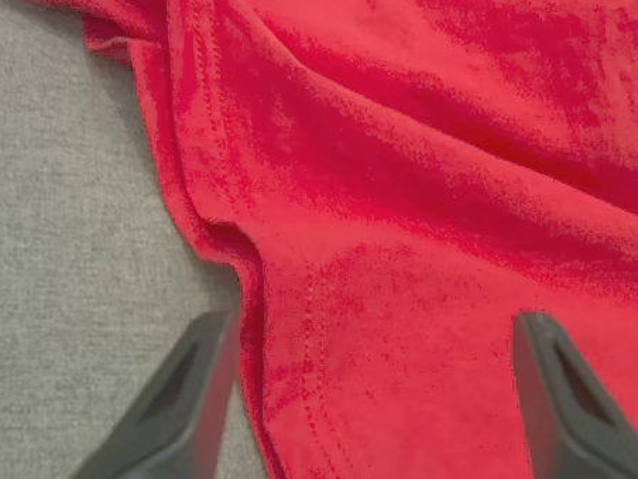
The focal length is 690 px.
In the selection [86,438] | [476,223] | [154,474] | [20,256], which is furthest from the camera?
[476,223]

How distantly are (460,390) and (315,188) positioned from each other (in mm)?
76

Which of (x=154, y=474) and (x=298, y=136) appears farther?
(x=298, y=136)

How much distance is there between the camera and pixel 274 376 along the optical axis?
0.164m

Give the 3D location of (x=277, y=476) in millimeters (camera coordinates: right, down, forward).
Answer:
(-10, 55, 157)

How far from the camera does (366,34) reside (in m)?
0.250

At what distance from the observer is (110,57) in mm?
226

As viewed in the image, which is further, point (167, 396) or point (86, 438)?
point (86, 438)

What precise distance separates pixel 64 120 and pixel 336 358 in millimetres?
106

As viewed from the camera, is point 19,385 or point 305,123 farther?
point 305,123

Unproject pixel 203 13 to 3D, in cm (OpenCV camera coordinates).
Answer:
(-3.4, -6.8, 21.6)

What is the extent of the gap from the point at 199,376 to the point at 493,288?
14.1cm

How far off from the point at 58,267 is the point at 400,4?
162mm

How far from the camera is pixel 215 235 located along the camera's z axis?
0.190 m

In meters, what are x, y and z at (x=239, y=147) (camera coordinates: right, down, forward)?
(-0.024, -0.027, 0.213)

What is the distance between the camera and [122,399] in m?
0.158

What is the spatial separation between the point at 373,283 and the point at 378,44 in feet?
0.321

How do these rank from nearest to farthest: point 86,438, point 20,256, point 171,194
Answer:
point 86,438, point 20,256, point 171,194

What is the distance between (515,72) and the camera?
24.9cm

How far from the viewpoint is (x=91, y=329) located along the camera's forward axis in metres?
0.166

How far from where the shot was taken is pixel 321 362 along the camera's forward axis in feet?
0.570

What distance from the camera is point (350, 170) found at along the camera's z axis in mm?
217
